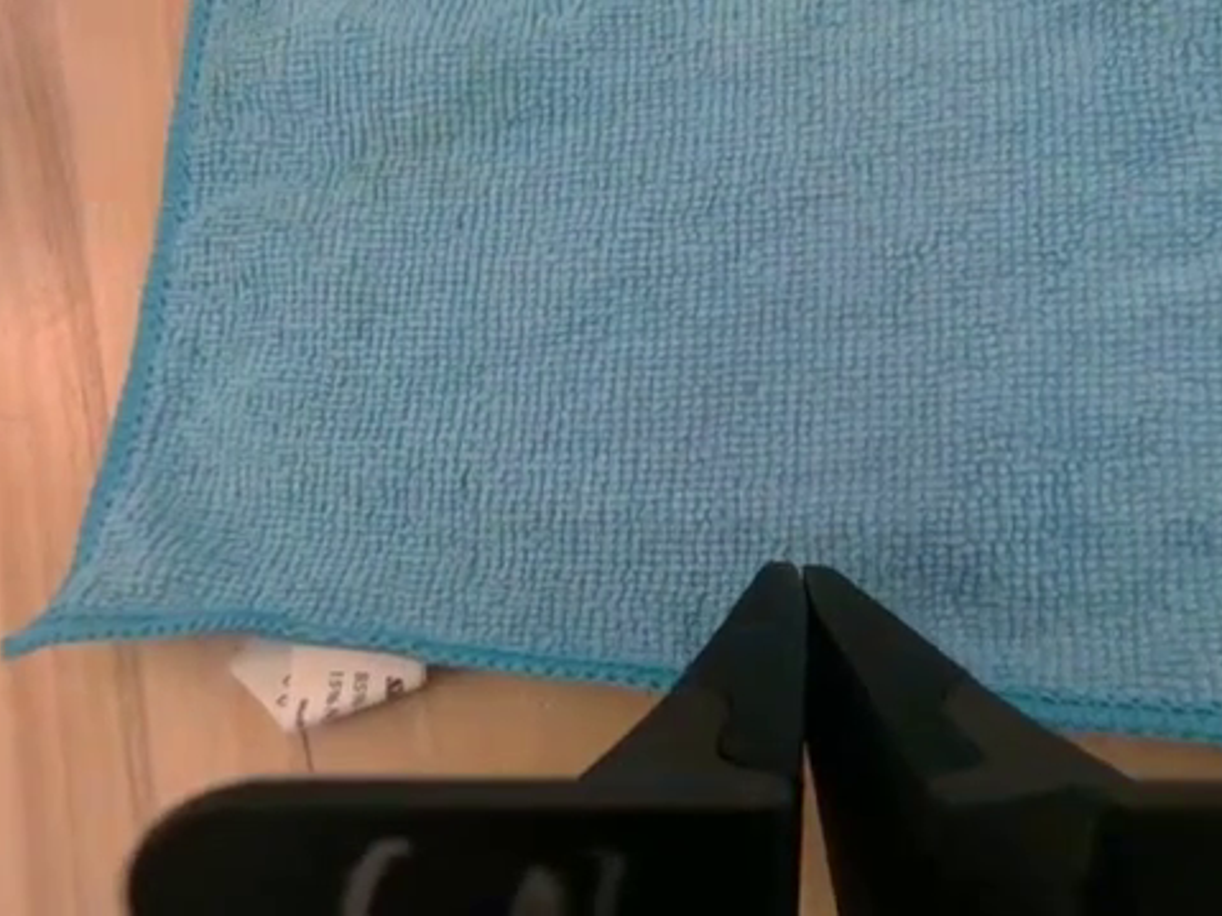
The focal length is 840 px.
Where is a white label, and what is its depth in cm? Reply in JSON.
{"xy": [327, 674], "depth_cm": 12.7}
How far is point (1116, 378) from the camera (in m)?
0.114
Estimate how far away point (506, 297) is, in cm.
13.3
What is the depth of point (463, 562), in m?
0.127
